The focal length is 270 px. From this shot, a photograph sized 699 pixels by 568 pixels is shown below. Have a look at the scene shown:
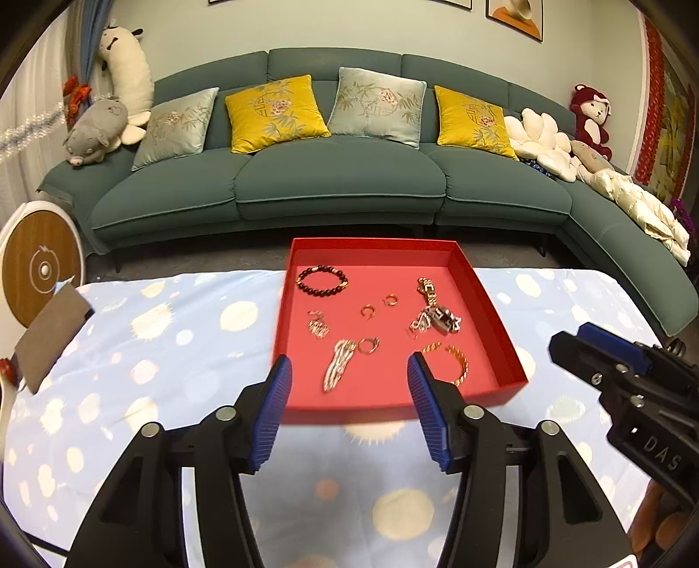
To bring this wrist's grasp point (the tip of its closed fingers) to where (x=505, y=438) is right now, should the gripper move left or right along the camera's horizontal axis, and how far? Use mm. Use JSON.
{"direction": "right", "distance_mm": 45}

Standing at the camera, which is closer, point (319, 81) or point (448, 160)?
point (448, 160)

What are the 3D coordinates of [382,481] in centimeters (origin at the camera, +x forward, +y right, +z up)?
(19.5, 2.8, -16.4)

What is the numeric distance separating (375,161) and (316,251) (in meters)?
0.62

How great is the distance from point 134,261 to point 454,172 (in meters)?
1.47

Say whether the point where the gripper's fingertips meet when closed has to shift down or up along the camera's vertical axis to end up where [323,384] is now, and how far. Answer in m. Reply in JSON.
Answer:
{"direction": "down", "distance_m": 0.055}

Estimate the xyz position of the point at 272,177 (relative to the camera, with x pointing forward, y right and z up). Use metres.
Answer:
(0.780, -0.249, 0.370)

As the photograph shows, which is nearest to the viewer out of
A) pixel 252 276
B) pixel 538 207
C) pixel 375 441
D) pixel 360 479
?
pixel 360 479

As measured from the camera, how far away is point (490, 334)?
28.8 cm

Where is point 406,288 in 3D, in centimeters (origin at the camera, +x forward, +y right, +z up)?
(37.4, 7.7, 0.8)

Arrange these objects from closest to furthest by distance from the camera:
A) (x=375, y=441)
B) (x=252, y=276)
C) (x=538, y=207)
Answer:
(x=375, y=441)
(x=252, y=276)
(x=538, y=207)

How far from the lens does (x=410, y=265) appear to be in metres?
0.41

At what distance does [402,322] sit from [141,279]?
1.16 m

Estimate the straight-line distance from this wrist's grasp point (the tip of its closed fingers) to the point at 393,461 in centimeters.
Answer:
14.5

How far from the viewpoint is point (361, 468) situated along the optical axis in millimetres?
203

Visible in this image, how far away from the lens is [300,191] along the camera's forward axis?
2.588 feet

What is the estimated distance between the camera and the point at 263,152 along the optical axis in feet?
2.96

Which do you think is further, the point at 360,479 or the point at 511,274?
the point at 511,274

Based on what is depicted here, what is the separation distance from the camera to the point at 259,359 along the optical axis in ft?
0.92

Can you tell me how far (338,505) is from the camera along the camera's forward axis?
0.18 m

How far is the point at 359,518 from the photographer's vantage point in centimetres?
16.9

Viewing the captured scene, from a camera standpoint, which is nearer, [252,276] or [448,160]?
[252,276]

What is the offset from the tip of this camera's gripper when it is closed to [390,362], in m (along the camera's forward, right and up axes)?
(0.156, 0.043, -0.040)

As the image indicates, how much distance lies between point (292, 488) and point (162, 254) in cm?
126.4

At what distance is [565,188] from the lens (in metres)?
0.93

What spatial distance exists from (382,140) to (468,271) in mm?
919

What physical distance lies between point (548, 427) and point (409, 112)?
1.28m
